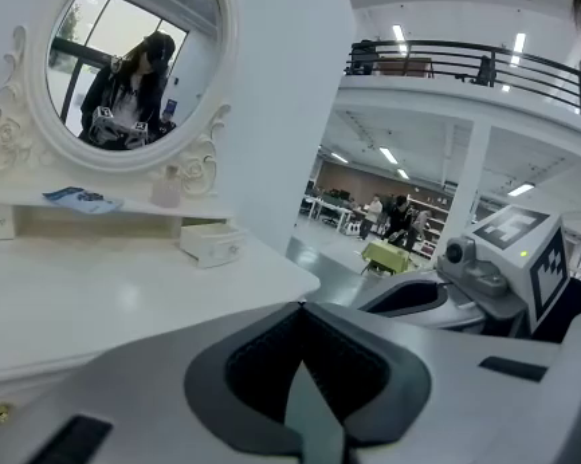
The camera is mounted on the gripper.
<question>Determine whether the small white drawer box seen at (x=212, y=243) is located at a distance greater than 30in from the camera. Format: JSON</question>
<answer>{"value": false}</answer>
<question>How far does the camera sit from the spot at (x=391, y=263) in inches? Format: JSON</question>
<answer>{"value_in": 114.3}</answer>
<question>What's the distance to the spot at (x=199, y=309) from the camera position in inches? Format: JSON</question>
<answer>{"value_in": 13.2}</answer>
